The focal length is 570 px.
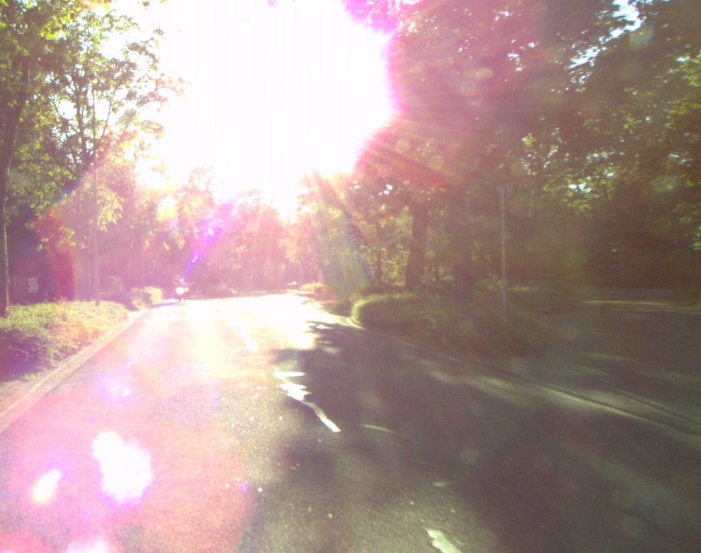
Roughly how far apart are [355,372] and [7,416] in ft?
18.4

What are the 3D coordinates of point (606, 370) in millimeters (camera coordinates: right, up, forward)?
(3710, -1490, 10455)

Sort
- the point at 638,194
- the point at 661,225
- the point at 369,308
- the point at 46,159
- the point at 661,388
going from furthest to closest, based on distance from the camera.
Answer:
the point at 661,225
the point at 638,194
the point at 46,159
the point at 369,308
the point at 661,388

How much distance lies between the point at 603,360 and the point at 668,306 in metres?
13.0

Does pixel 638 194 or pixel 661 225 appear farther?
pixel 661 225

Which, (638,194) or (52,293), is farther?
(638,194)

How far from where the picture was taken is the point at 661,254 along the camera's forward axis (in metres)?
41.2

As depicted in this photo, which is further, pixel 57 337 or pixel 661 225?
pixel 661 225

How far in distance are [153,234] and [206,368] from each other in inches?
2153

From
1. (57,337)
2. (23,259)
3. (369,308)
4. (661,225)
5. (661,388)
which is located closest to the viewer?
(661,388)

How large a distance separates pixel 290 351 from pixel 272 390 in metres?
4.15

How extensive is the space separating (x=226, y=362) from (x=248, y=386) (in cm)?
228

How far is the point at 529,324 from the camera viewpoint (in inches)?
521

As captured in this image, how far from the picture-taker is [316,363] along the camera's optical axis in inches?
422

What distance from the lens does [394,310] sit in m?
17.1

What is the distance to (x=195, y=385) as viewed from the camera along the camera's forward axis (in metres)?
8.34

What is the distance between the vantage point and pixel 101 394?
7.63 metres

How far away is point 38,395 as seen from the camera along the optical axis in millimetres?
7288

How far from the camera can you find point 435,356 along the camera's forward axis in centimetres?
1236

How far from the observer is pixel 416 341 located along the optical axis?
14397 millimetres

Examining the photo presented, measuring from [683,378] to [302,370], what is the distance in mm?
5311

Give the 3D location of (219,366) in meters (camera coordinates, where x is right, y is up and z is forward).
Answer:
(-2.42, -1.65, 10.18)

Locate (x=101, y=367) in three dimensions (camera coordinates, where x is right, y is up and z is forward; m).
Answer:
(-4.79, -1.77, 10.16)
